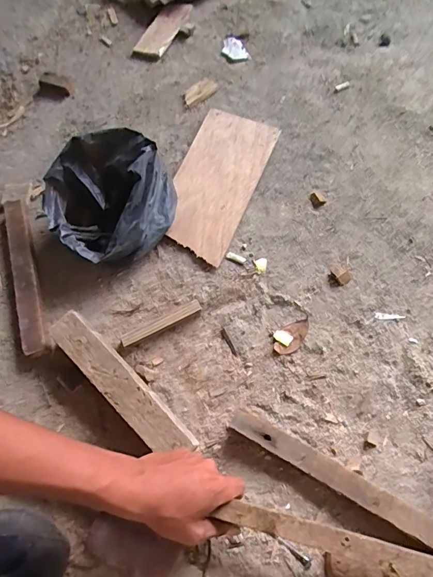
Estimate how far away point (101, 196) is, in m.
0.546
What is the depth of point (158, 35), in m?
0.850
